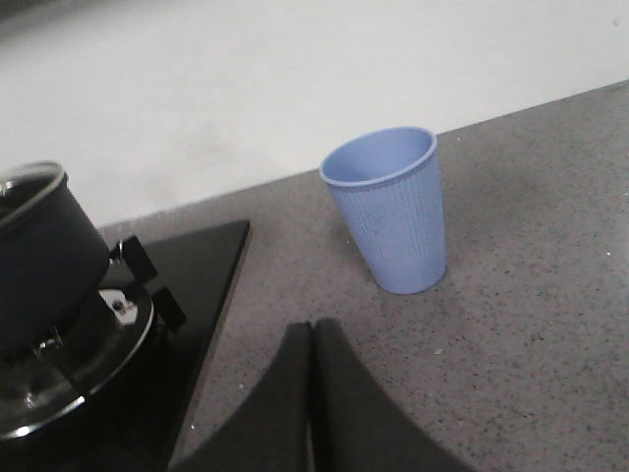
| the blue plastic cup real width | 6.7 cm |
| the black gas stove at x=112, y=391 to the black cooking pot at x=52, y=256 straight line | 11.1 cm |
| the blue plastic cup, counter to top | 10.8 cm |
